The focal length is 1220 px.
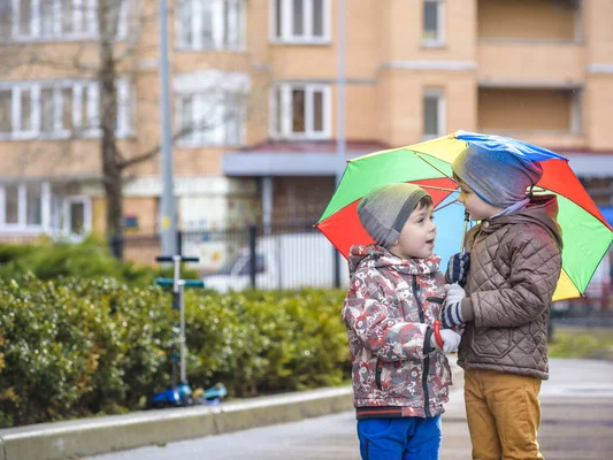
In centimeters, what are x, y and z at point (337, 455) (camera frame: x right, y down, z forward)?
(21, 152, 820)

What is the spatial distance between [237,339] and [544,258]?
5288 millimetres

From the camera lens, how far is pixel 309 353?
10.8 meters

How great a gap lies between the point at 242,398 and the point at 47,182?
2990 centimetres

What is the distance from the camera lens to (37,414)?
853 centimetres

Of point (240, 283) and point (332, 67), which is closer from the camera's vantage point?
point (240, 283)

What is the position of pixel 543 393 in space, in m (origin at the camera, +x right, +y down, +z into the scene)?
(2.34, 1.62, 12.02)

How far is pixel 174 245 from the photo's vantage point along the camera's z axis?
21303 mm

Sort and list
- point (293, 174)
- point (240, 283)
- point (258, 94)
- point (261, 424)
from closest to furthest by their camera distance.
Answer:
1. point (261, 424)
2. point (240, 283)
3. point (258, 94)
4. point (293, 174)

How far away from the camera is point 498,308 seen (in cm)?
493

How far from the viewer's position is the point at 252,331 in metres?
10.3

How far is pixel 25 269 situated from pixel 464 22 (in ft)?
93.8

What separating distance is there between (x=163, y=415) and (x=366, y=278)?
4.32 m

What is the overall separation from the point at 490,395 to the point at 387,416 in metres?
0.51

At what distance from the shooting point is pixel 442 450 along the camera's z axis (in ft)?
27.3

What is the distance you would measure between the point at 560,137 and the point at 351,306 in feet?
121

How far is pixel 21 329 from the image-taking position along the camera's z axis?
846cm

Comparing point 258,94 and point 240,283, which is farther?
point 258,94

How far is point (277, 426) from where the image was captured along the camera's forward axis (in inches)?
385

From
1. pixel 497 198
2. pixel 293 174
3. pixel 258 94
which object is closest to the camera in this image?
pixel 497 198

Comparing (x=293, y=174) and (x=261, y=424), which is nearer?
(x=261, y=424)

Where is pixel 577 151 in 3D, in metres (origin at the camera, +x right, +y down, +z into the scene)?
(8.96, -2.60, 40.14)

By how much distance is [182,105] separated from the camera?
38.9m
